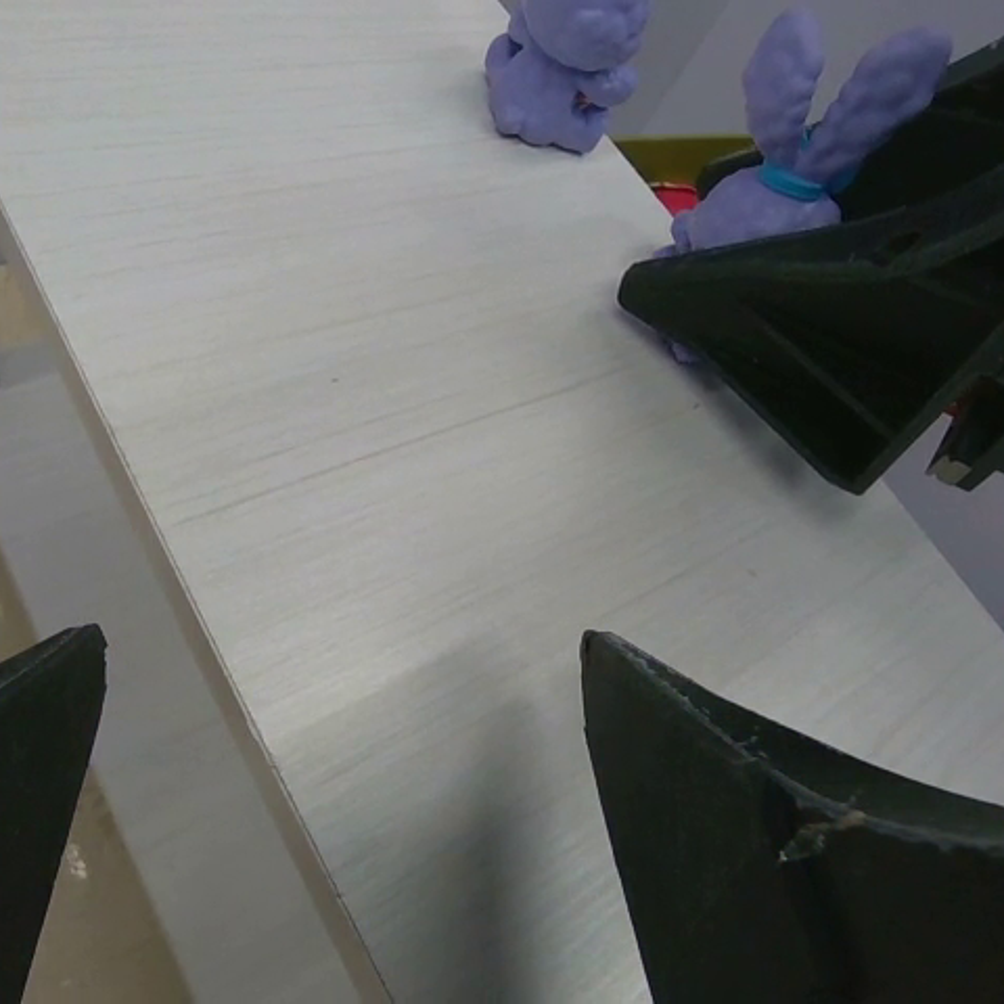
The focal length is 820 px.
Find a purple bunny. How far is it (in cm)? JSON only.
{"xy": [559, 72], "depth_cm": 24.1}
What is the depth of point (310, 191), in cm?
21.6
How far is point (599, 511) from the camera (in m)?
0.195
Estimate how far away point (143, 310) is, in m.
0.181
